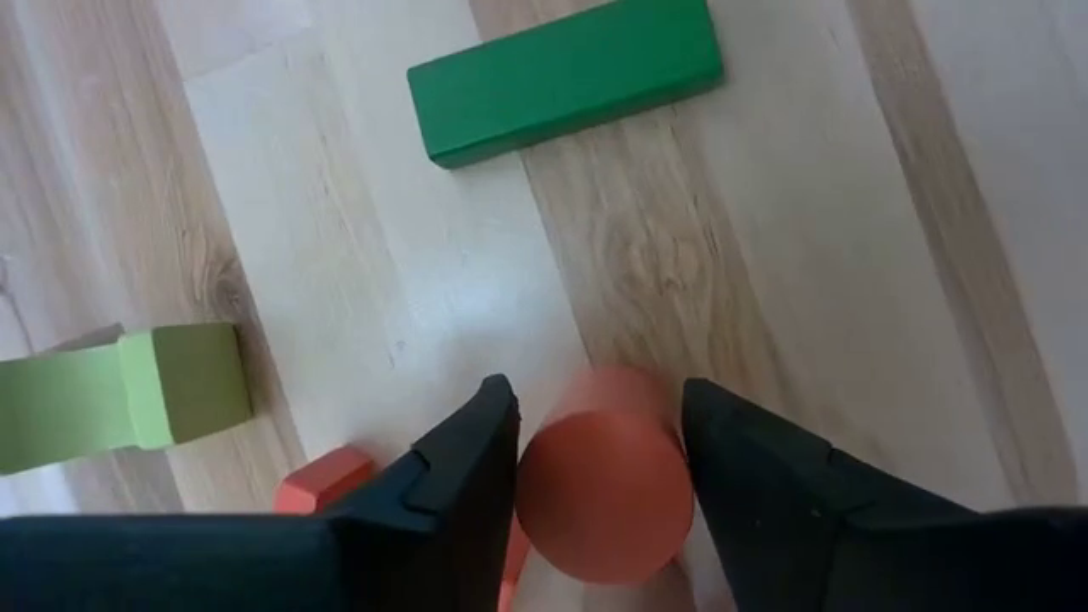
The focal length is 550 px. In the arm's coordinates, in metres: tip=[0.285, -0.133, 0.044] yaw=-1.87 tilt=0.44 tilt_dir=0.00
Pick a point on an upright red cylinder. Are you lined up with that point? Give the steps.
Upright red cylinder: pixel (604, 485)
Going straight down, the gripper lands at: (600, 407)
Offset right in the image ≈ 0.001 m
Offset up in the image ≈ -0.010 m
Image right, in the arm's axes = (cos(yaw), sin(yaw)) = (cos(-1.87), sin(-1.87)) = (-0.295, -0.956)
Image up, in the arm's axes = (-sin(yaw), cos(yaw)) = (0.956, -0.295)
Move = offset right × image right + offset up × image up = 0.001 × (-0.295, -0.956) + (-0.010) × (0.956, -0.295) = (-0.010, 0.002) m
Target = tip + move = (0.285, -0.133) + (-0.010, 0.002) = (0.275, -0.131) m
Distance to move = √((-0.010)² + 0.002²) = 0.010 m
Lined up (within 0.02 m)? 0.010 < 0.02, so yes
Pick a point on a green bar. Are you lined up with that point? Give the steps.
Green bar: pixel (565, 77)
Going straight down, the gripper lands at: (600, 407)
Offset right in the image ≈ -0.008 m
Offset up in the image ≈ 0.077 m
Image right, in the arm's axes = (cos(yaw), sin(yaw)) = (cos(-1.87), sin(-1.87)) = (-0.295, -0.956)
Image up, in the arm's axes = (-sin(yaw), cos(yaw)) = (0.956, -0.295)
Move = offset right × image right + offset up × image up = -0.008 × (-0.295, -0.956) + 0.077 × (0.956, -0.295) = (0.076, -0.015) m
Target = tip + move = (0.285, -0.133) + (0.076, -0.015) = (0.361, -0.148) m
Distance to move = √(0.076² + (-0.015)²) = 0.077 m
Lined up (within 0.02 m)? 0.077 ≥ 0.02, so no
